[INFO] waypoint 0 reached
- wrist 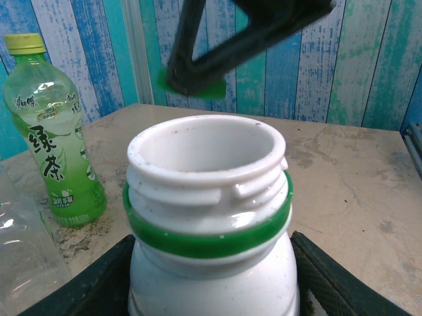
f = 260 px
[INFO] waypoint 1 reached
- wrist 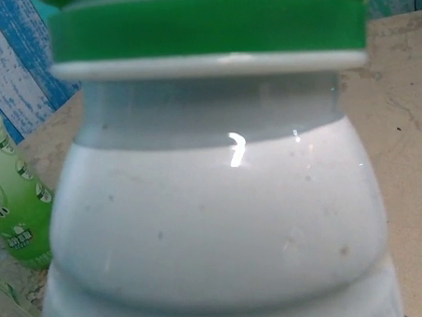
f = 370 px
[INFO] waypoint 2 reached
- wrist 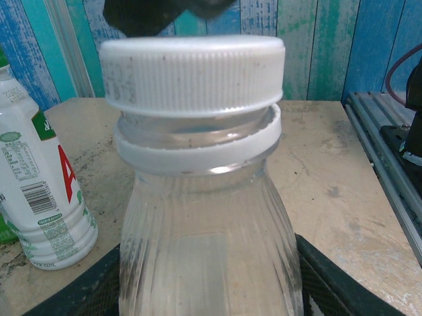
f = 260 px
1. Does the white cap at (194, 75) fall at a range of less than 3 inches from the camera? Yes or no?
Yes.
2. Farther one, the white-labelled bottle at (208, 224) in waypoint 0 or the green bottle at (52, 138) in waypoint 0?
The green bottle.
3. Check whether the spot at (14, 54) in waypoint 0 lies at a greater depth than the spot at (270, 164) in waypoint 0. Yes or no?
Yes.
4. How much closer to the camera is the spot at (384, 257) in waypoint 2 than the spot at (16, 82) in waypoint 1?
17.1 inches.
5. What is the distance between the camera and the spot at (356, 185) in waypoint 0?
14.9 inches.
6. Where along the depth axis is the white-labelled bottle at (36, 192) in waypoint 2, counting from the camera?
8.1 inches.
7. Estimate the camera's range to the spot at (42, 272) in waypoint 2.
9.9 inches.
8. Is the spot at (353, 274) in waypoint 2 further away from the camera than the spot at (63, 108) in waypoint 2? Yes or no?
No.
